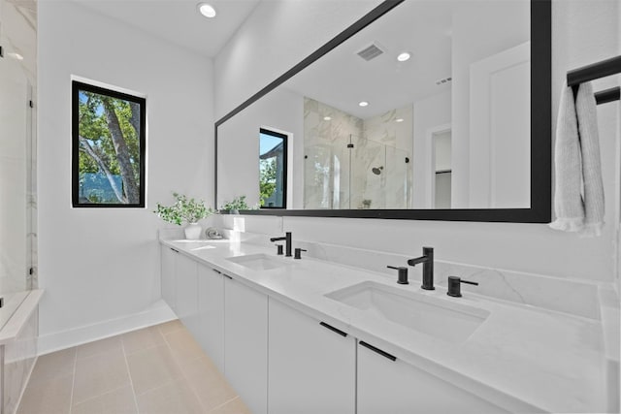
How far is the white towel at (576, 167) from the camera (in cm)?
51.4
